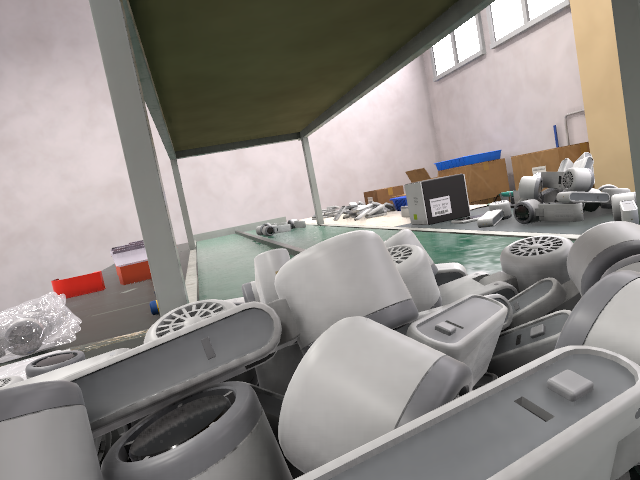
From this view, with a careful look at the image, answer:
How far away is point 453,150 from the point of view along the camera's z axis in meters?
4.982

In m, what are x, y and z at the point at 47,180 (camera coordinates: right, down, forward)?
(-2.480, -0.542, 4.289)

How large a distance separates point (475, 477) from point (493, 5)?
4.562 meters

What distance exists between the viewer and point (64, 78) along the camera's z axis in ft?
14.068

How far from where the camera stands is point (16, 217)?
13.906 feet

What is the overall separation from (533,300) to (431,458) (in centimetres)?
25.5

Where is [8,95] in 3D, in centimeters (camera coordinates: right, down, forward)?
(-276.3, -128.2, 418.0)

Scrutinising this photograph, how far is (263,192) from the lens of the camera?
4796mm

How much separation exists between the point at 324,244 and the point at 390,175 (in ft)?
16.546

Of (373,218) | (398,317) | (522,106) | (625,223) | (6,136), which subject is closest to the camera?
(398,317)

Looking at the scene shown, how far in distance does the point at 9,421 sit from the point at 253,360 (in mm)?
89

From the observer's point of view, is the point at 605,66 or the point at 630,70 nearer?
the point at 630,70

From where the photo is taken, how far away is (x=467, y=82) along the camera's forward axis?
14.788 feet

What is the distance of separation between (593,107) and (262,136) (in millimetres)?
1891

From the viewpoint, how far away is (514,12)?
3.726 m

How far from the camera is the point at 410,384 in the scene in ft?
0.458

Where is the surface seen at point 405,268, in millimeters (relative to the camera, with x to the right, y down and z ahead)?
(60, 20, 330)

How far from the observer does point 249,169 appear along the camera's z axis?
15.583 ft

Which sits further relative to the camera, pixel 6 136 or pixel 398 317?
pixel 6 136

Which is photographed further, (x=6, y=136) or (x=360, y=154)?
(x=360, y=154)

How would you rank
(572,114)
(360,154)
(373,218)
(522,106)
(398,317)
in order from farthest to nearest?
1. (360,154)
2. (522,106)
3. (572,114)
4. (373,218)
5. (398,317)

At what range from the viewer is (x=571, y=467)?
4.04 inches

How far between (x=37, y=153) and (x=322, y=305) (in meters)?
4.863
